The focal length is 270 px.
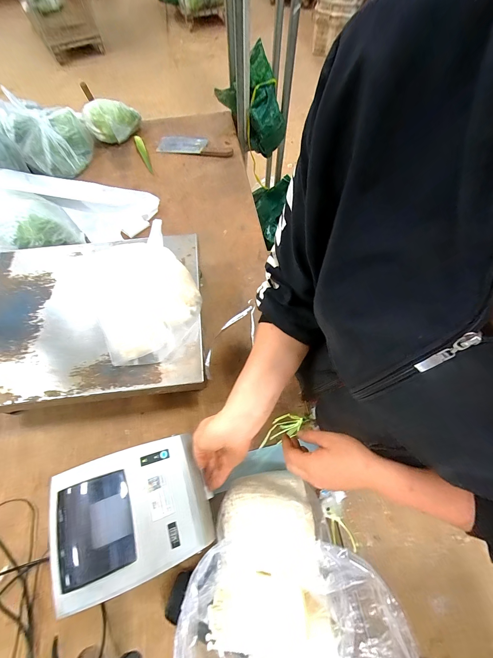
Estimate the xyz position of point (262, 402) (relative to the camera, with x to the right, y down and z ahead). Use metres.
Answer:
(0.024, 0.109, 0.400)

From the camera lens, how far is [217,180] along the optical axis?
0.943 m

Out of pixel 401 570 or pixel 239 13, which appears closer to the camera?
pixel 239 13

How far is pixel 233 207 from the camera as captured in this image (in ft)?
2.931

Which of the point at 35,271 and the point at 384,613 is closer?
the point at 384,613

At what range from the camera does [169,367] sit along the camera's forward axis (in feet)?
1.752

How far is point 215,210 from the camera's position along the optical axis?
891 mm

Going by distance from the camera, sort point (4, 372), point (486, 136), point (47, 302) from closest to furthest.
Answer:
point (486, 136)
point (4, 372)
point (47, 302)

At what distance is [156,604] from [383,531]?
1026 mm

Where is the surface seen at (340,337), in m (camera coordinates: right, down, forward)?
(0.097, 0.009, 0.273)

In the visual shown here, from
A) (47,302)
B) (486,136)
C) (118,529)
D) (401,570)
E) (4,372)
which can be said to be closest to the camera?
(486,136)

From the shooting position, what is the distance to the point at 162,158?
3.252ft

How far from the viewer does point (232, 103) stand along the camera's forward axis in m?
1.055

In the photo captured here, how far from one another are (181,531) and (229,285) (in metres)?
0.559

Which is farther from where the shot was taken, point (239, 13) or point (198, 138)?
point (198, 138)

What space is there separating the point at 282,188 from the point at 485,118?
3.837 feet

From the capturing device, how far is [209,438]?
15.62 inches

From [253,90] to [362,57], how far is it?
3.631ft

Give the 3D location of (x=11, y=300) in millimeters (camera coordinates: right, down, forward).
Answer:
(-524, -63, 596)

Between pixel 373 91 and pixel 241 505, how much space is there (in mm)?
524

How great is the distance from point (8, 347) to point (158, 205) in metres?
0.574

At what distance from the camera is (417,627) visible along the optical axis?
974 millimetres

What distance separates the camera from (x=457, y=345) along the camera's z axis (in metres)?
0.191
